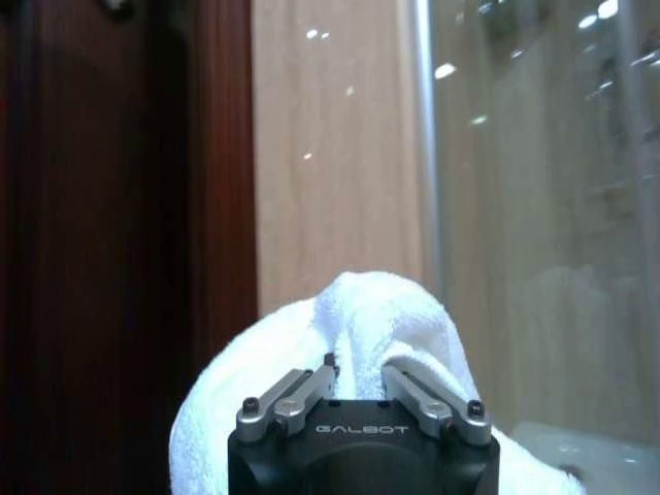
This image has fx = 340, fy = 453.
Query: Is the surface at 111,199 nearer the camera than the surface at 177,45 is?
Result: yes
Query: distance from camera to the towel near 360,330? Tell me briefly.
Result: The towel near 360,330 is at a depth of 7.7 in.
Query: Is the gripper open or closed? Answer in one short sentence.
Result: The gripper is partly closed, pinching white fabric between its fingers.
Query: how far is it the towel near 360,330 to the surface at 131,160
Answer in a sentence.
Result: A straight line from the towel near 360,330 to the surface at 131,160 would be 14.9 in long.
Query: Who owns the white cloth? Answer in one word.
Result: Unknown
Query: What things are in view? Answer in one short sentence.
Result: A white towel, a black and grey gripper, a dark reddish-brown wooden panel, a light wood-look panel and a glass panel are in view.
